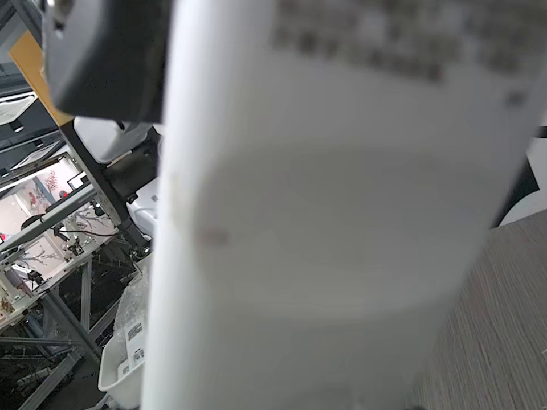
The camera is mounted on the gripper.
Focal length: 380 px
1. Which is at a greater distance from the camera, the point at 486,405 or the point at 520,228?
Of the point at 486,405 and the point at 520,228, the one farther from the camera is the point at 520,228.
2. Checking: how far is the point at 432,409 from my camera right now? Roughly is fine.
The point at 432,409 appears at a camera distance of 365 mm.
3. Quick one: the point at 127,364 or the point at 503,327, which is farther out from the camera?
Out of the point at 503,327 and the point at 127,364, the one further from the camera is the point at 127,364.
